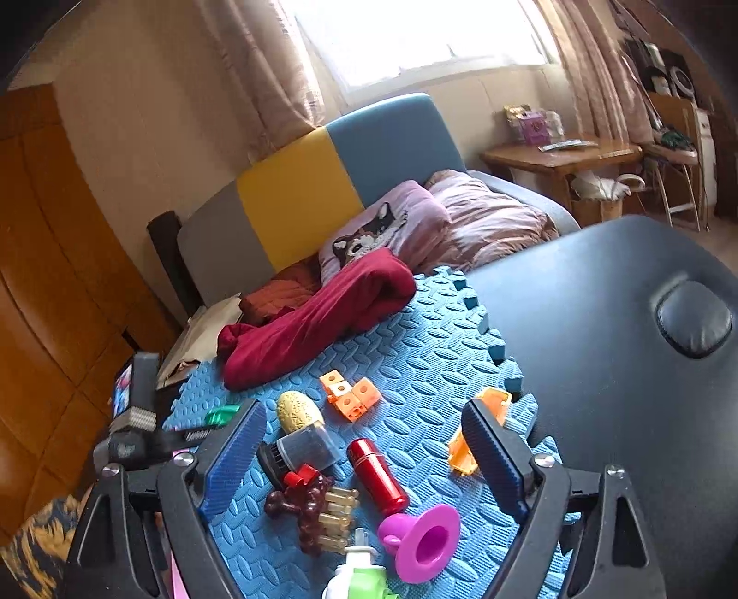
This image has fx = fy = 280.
Operator: Checking: how far is the spot at pixel (232,526) from my camera right now, in inches? Roughly is fine.
Robot: 8
Operator: Which sits further from the lens, the spot at pixel (488,519) or the spot at pixel (575,358)?
Robot: spot at pixel (575,358)
Operator: What's the distance from my viewpoint to the spot at pixel (542,282), in inches? Roughly is fine.
Robot: 12
Operator: I need to know which is nearer the camera, the spot at pixel (301,112) or the spot at pixel (502,243).
Robot: spot at pixel (502,243)
